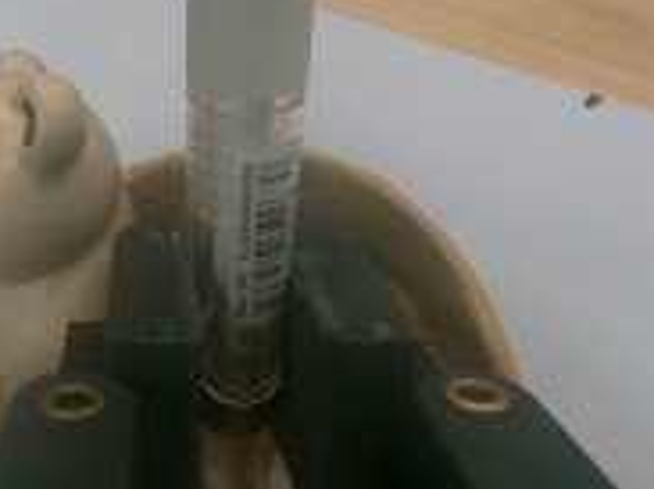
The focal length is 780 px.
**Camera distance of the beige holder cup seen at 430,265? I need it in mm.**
Approximately 97mm.

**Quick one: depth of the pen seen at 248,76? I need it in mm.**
The depth is 84mm.

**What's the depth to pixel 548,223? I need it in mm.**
About 211mm.

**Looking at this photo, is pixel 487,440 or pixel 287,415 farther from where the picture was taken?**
Pixel 287,415 is the more distant one.

